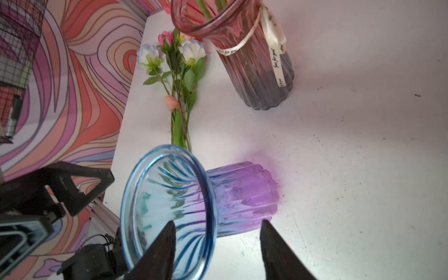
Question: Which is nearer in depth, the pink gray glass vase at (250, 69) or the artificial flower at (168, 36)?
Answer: the pink gray glass vase

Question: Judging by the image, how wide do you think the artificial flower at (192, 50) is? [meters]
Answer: 0.055 metres

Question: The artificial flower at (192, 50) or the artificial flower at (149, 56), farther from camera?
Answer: the artificial flower at (149, 56)

